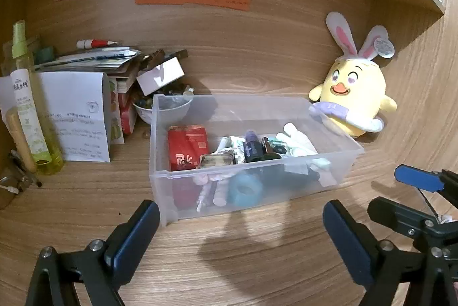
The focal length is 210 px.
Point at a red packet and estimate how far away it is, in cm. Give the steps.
Pixel: (187, 141)
Edge pixels: (169, 149), (208, 145)
Apparent size = sqrt((208 - 169)**2 + (149 - 145)**2) = 39 px
Real size ~ 5.5 cm
Distance = focal length * real size / apparent size = 210 * 5.5 / 39 = 29.6 cm
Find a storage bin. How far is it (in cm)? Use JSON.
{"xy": [255, 184], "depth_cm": 20.3}
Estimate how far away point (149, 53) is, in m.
0.33
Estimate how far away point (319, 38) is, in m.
0.40
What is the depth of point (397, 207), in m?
0.10
